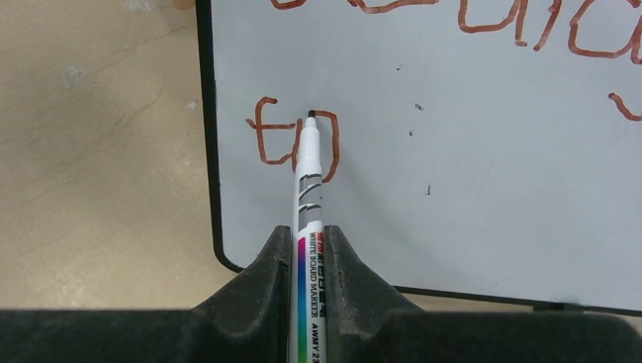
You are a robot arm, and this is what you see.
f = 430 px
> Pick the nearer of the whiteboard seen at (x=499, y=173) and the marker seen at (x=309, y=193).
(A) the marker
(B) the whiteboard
(A)
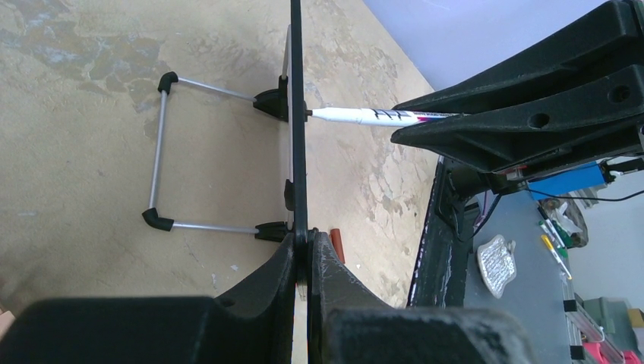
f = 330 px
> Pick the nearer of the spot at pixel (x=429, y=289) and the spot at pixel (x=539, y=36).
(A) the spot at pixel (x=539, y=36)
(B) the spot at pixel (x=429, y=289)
(B)
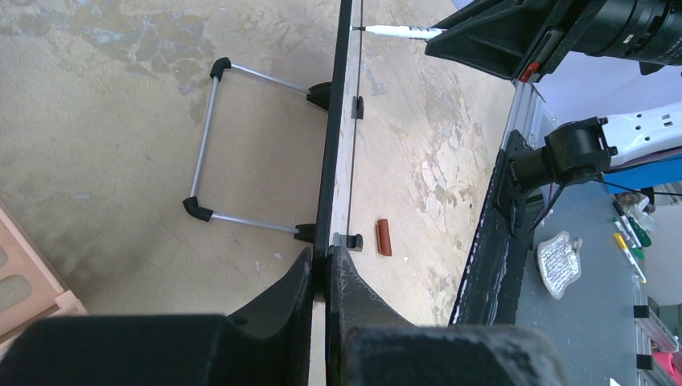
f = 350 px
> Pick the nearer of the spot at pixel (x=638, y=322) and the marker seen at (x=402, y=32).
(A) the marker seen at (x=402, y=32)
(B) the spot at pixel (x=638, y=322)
(A)
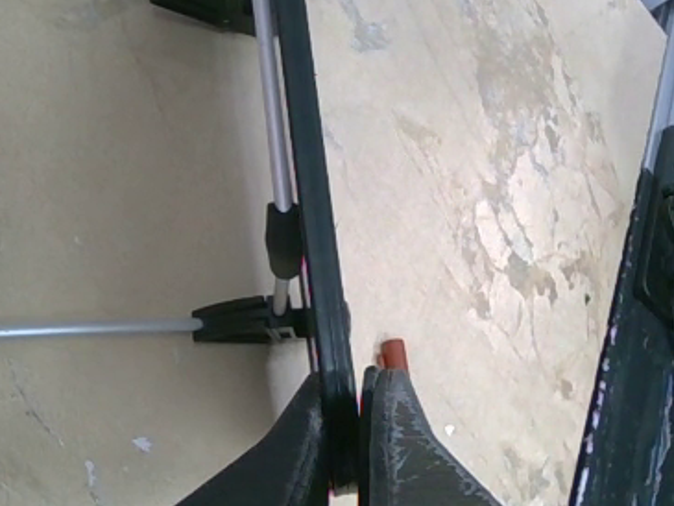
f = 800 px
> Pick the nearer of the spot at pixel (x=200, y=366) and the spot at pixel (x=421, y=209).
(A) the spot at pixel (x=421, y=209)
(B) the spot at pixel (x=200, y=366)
(B)
